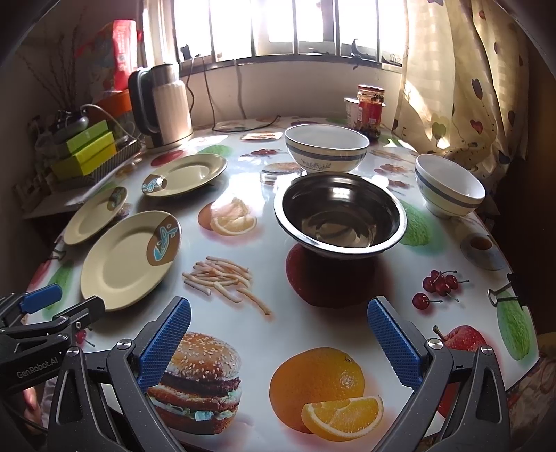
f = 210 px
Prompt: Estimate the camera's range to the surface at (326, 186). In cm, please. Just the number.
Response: 23.3

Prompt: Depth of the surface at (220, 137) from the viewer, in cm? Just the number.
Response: 48.9

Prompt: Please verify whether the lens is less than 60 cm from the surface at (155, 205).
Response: yep

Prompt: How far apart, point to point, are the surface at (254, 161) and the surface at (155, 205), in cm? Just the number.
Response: 18.4

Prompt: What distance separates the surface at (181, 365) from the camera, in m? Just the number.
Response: 0.128

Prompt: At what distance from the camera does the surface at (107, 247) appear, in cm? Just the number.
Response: 21.4

